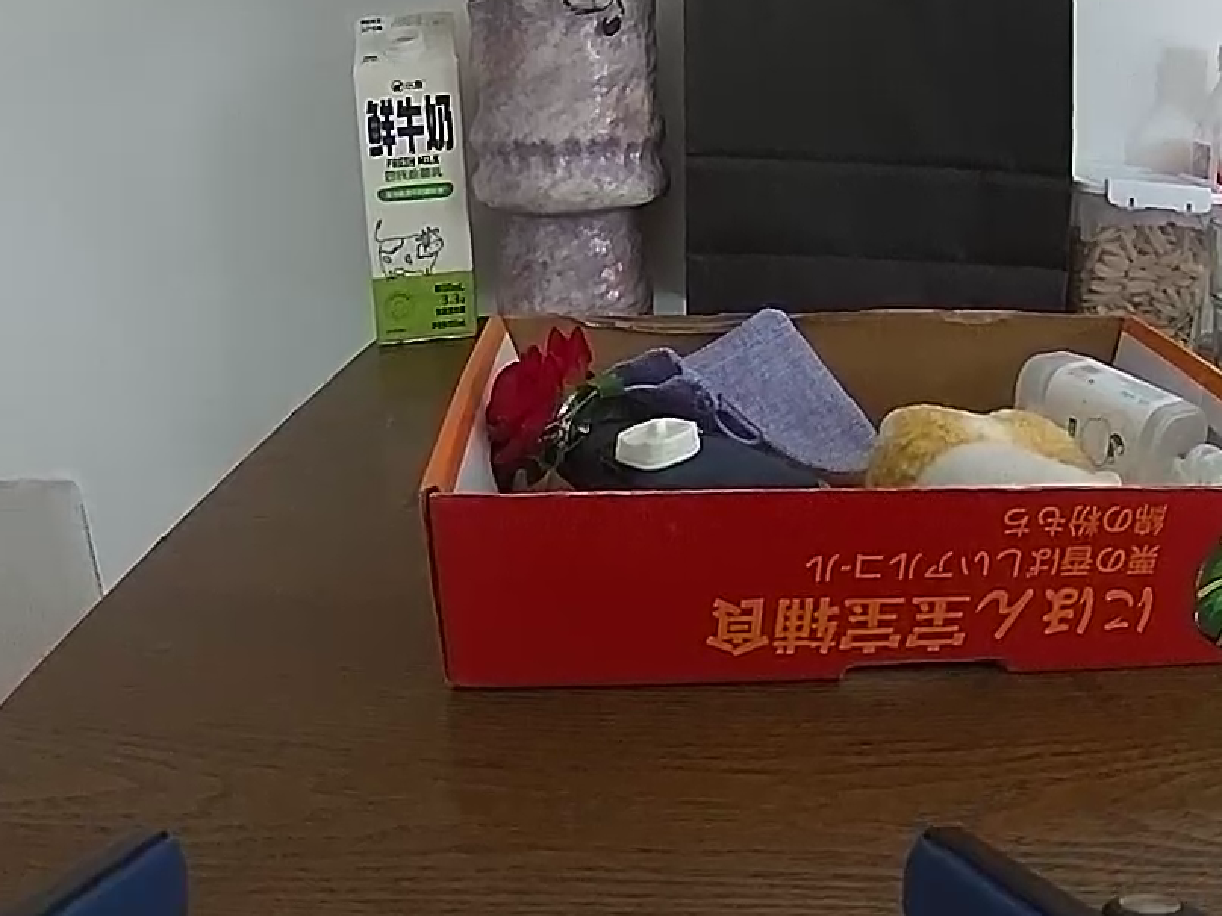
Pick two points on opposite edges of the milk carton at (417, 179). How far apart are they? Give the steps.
Real size ≈ 7.0 cm
Edge pixels: (363, 184), (464, 175)
Apparent size = √((464 − 363)² + (184 − 175)²) = 101 px
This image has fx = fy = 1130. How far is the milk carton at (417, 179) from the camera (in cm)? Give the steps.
Depth = focal length × real size ÷ apparent size = 1130 × 7.0 ÷ 101 = 78.3 cm
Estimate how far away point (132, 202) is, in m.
0.89
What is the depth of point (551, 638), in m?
0.37
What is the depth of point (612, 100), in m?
0.69
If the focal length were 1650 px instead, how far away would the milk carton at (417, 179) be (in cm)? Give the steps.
Depth = focal length × real size ÷ apparent size = 1650 × 7.0 ÷ 101 = 114.4 cm
